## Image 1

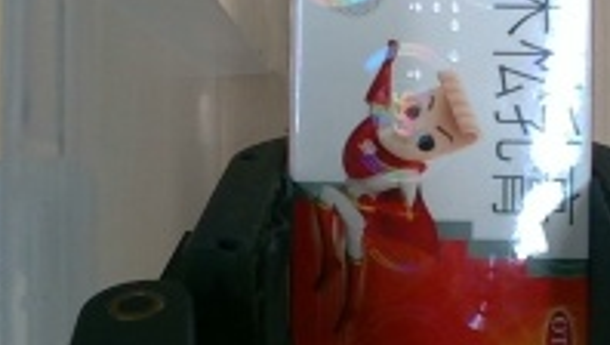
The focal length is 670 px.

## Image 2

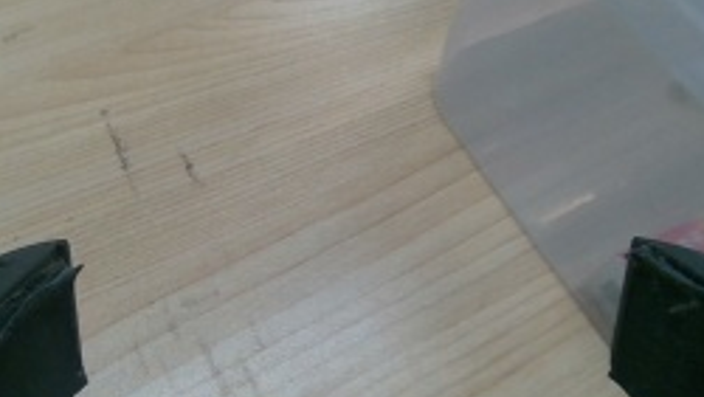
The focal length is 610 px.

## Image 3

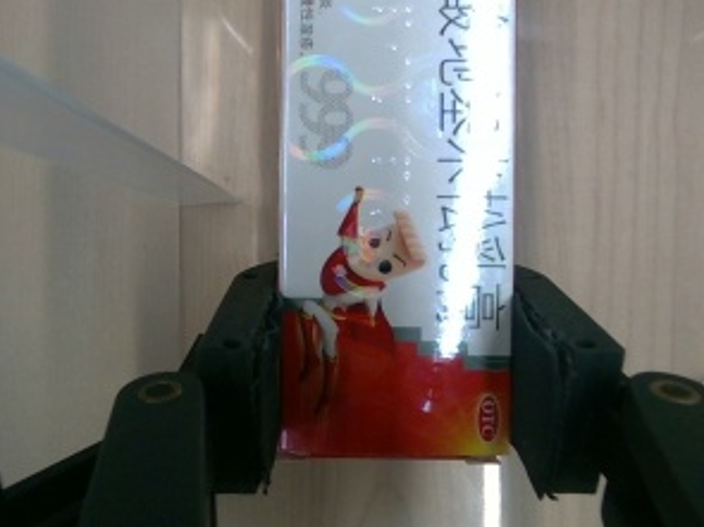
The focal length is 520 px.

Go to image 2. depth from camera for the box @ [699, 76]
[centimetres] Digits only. 14.4
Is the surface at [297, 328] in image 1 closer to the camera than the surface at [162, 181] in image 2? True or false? true
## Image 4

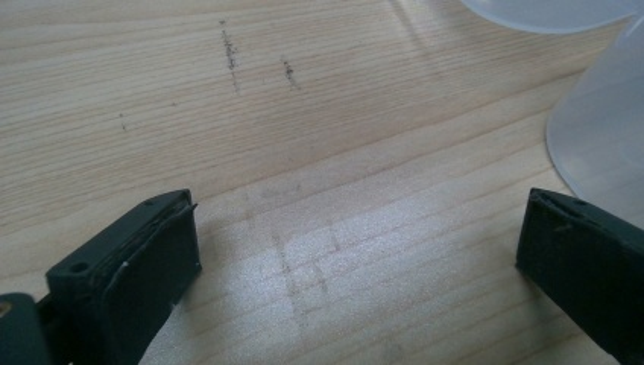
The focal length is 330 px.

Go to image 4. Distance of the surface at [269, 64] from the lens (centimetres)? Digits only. 13.2
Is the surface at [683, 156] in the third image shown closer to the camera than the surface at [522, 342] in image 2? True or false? true
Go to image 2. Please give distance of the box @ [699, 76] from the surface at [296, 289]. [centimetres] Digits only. 12.2
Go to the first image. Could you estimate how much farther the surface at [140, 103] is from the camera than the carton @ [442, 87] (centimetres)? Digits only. 11.1
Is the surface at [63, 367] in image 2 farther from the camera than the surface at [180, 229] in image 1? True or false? false
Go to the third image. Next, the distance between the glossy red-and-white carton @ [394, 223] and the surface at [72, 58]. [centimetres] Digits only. 10.6
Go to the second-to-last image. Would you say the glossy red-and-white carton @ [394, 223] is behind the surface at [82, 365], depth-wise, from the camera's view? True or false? false
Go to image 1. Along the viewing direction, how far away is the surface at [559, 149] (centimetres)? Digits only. 8.5
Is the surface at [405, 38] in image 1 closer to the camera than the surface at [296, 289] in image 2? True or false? true
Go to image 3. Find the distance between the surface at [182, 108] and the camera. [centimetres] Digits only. 13.6
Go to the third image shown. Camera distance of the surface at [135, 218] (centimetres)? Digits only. 13.7
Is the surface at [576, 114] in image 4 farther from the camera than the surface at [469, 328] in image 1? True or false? true
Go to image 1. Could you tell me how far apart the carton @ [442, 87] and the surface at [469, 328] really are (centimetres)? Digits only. 3.2
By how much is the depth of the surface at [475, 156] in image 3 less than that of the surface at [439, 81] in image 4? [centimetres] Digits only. 4.0
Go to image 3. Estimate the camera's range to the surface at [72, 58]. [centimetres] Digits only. 13.6
